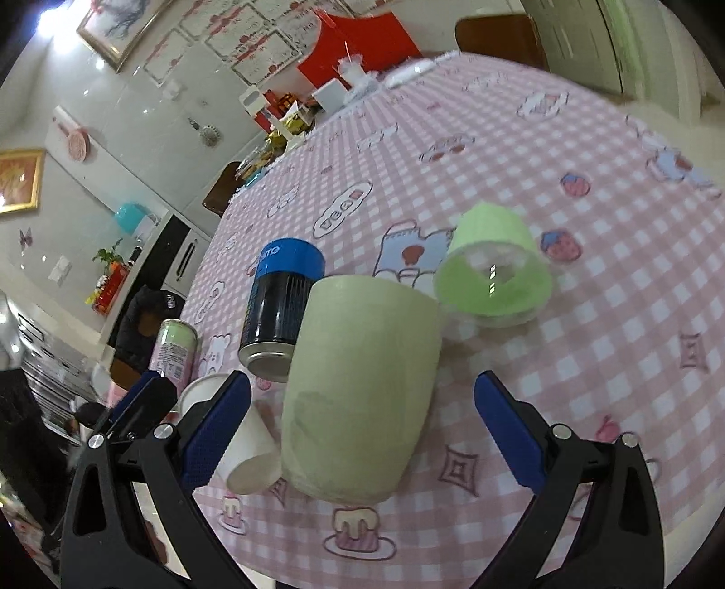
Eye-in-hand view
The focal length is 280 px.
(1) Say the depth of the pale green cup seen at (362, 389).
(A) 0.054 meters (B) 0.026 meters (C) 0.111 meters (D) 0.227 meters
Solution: C
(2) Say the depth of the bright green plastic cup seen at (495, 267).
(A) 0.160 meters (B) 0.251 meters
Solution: A
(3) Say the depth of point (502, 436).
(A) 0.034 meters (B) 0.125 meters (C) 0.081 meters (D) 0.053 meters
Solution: C
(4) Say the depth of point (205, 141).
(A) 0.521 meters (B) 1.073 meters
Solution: B
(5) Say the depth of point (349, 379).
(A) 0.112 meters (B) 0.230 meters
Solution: A
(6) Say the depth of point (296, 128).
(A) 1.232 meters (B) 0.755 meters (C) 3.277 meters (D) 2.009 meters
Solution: B
